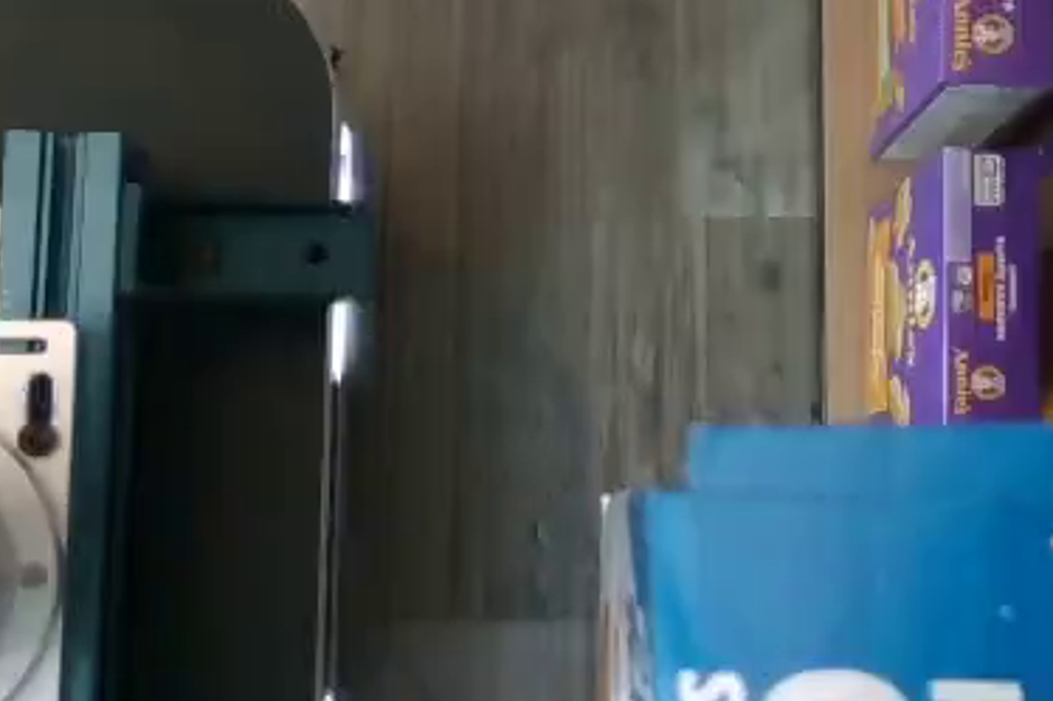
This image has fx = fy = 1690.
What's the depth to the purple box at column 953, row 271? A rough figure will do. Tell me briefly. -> Maybe 80 cm.
